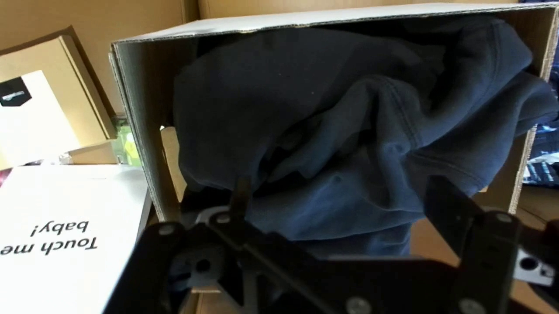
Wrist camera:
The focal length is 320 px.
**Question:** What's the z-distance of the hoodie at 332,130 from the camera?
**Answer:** 10.4 in from the camera.

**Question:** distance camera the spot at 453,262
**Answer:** The camera is 16.9 in from the spot at 453,262.

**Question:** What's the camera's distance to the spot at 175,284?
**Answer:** I'd estimate 4.2 in.

